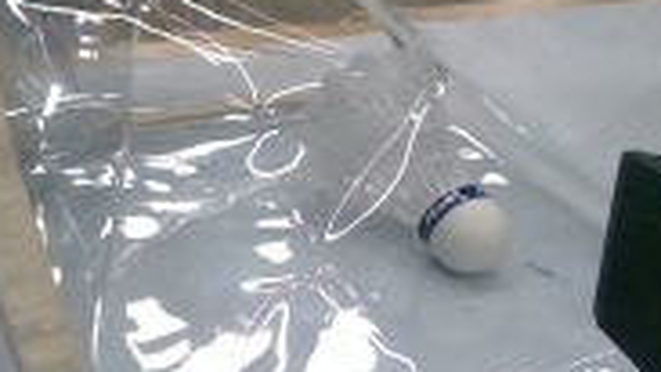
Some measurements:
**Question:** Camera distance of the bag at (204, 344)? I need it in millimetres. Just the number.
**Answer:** 240

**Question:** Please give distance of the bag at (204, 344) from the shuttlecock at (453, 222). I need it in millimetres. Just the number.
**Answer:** 104

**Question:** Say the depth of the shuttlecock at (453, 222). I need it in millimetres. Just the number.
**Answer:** 293

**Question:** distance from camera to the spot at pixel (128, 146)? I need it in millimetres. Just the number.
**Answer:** 344

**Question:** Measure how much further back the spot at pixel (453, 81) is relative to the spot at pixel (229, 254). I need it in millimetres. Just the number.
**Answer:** 162

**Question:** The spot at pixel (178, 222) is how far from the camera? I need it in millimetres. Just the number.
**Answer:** 296

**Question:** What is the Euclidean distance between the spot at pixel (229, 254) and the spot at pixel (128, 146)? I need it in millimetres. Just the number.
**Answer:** 94

